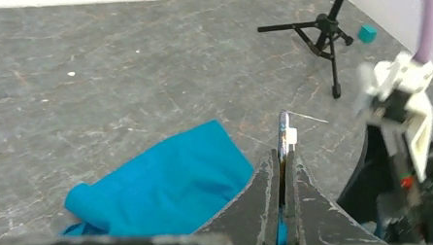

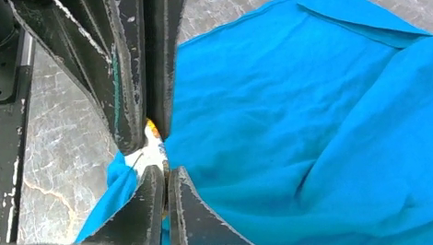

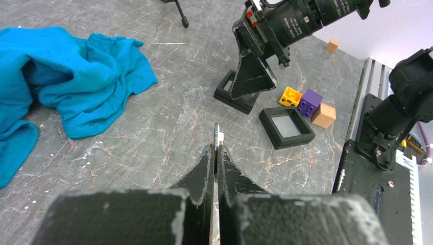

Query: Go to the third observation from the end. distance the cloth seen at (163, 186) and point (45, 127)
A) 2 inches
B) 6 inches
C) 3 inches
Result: B
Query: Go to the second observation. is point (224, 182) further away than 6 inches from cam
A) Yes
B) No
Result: A
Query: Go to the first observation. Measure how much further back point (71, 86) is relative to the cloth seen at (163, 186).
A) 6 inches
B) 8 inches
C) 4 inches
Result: C
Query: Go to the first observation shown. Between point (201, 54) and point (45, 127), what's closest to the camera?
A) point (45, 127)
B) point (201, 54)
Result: A
